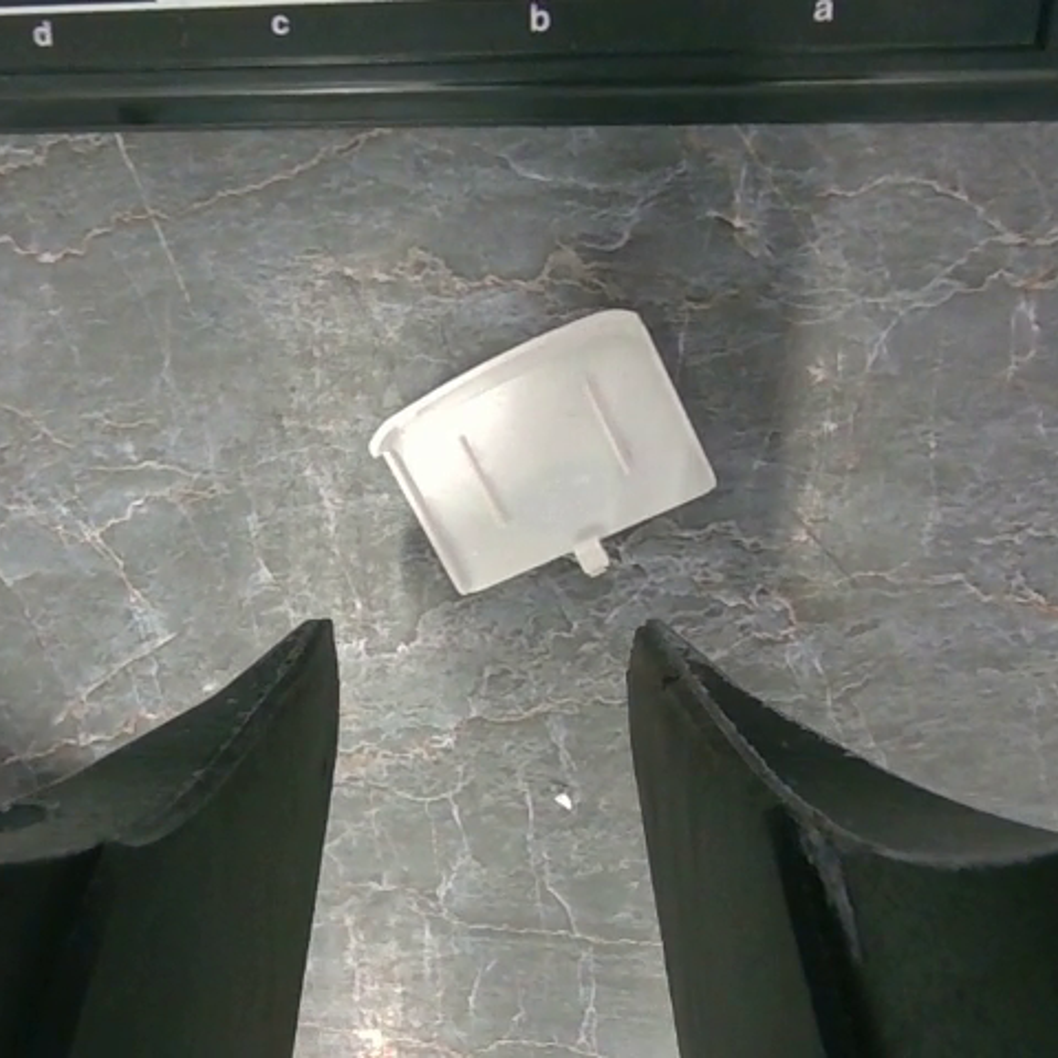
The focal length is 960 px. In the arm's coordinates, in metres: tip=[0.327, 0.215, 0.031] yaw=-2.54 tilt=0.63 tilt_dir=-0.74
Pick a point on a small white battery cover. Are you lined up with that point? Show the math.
Small white battery cover: at (545, 452)
Where the gripper would land if lowered straight down: (504, 591)
Error right in the picture ≈ 0.007 m
Error up in the picture ≈ 0.027 m
Picture right, in the arm's axes = (cos(yaw), sin(yaw)) = (cos(-2.54), sin(-2.54)) = (-0.824, -0.566)
Picture up, in the arm's axes = (-sin(yaw), cos(yaw)) = (0.566, -0.824)
Move = error right · picture right + error up · picture up = 0.007 · (-0.824, -0.566) + 0.027 · (0.566, -0.824) = (0.010, -0.026) m
Goal = tip + move = (0.327, 0.215) + (0.010, -0.026) = (0.337, 0.189) m
Distance to move = √(0.010² + (-0.026)²) = 0.028 m
Lined up (within 0.02 m)? 0.028 ≥ 0.02, so no
